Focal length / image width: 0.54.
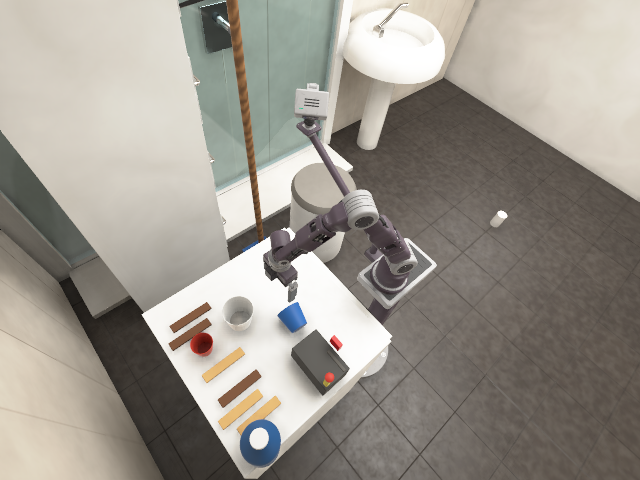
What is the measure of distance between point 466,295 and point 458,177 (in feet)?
3.619

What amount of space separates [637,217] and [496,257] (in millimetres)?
1442

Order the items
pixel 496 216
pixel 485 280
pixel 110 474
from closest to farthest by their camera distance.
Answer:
pixel 110 474 → pixel 485 280 → pixel 496 216

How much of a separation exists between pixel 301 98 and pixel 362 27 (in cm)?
164.4

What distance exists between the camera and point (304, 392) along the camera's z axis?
1.093 metres

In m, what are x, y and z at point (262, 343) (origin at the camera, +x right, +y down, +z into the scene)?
(-0.189, 0.341, 1.164)

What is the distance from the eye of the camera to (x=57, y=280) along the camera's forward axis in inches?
81.32

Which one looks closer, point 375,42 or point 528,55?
point 375,42

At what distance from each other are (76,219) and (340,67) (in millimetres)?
1920

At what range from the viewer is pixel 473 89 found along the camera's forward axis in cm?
362.2

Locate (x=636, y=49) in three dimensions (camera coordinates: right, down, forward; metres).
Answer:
(2.293, -1.380, 2.559)

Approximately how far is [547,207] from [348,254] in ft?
5.747

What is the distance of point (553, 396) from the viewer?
2.018m

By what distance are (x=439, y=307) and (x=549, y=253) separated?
1.042 meters

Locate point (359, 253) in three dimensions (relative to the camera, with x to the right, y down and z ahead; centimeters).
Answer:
(27.1, 9.3, 242.3)

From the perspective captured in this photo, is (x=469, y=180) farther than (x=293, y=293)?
Yes

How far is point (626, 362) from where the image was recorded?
2.182 m

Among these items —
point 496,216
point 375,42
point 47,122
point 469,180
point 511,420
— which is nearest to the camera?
point 47,122

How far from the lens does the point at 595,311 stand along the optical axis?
2364 mm

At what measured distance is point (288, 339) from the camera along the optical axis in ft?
3.873

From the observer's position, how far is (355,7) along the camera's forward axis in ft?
7.477

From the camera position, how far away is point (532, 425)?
1918 mm

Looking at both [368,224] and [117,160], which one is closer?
[368,224]
